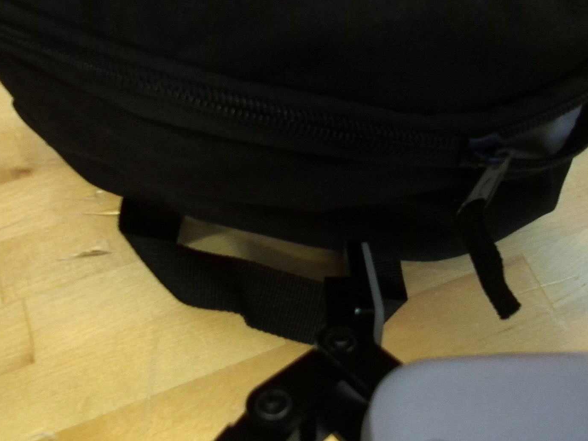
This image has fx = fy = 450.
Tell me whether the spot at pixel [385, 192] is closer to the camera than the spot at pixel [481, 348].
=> Yes.
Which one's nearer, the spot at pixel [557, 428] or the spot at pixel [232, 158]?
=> The spot at pixel [557, 428].
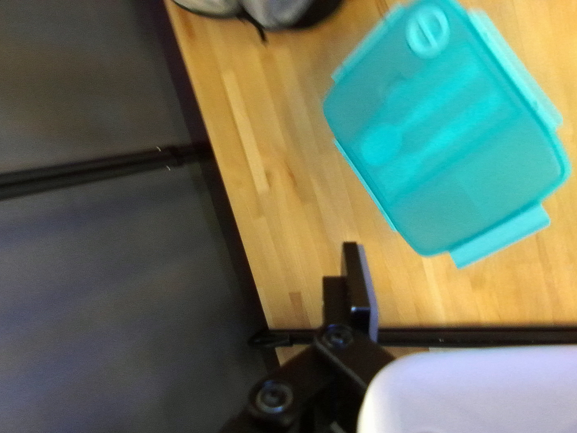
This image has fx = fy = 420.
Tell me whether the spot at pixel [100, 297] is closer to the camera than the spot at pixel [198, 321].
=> Yes.
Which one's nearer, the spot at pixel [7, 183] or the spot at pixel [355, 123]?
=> The spot at pixel [355, 123].
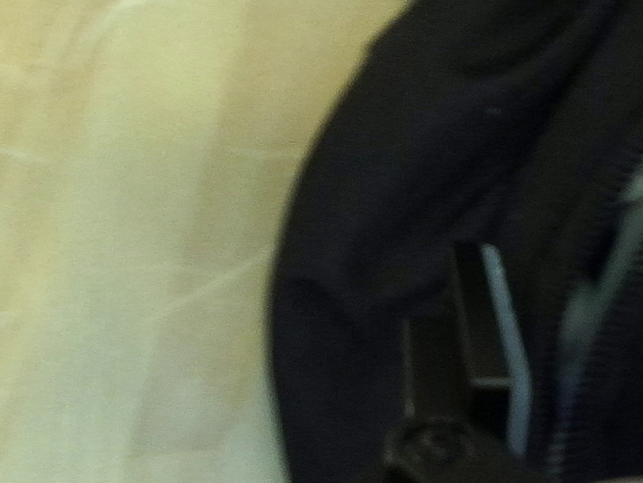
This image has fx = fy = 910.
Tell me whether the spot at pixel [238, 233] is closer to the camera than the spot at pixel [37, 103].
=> No.
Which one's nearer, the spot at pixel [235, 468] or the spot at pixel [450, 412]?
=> The spot at pixel [450, 412].
